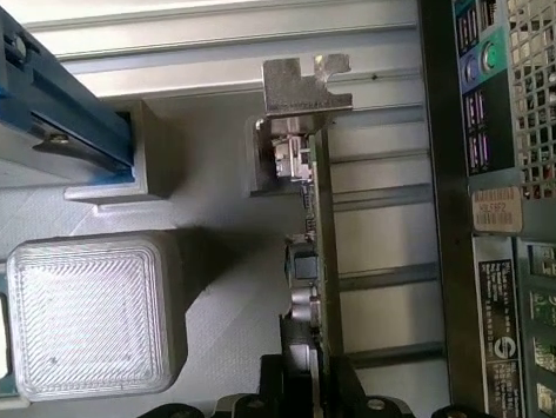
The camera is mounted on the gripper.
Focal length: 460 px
<question>Which sits in front relative to the camera, the open case at (554,294) or the grey tray at (214,331)? Tell me briefly.</question>
<answer>Going with the open case.</answer>
<question>What's the depth of the surface at (409,71) in this frame, in mm? Tell me briefly.</question>
<answer>Looks like 230 millimeters.</answer>
<question>At what distance from the camera does the surface at (439,318) appear, in mm? Tell me briefly.</question>
<answer>226 millimeters from the camera.</answer>
<question>what is distance of the surface at (116,34) to the camera
(Unit: mm) Tell me briefly.</question>
<answer>About 227 millimeters.</answer>
<question>i need the depth for the surface at (41,226)
(Unit: mm) Tell me briefly.</question>
<answer>Roughly 213 millimeters.</answer>
<question>How far would I have to move to get from the grey tray at (214,331) to the open case at (554,294) in a straight line, in mm? Tell me briefly.</question>
<answer>About 146 millimeters, straight-line.</answer>
